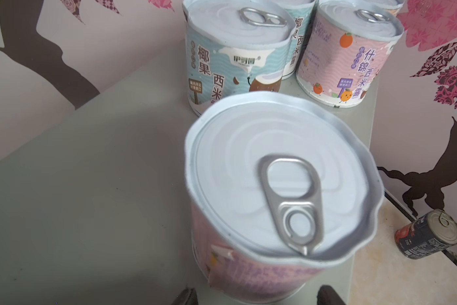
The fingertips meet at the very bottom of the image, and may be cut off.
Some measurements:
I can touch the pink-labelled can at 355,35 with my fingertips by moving 7.9 cm right, 10.1 cm up and 13.2 cm forward.
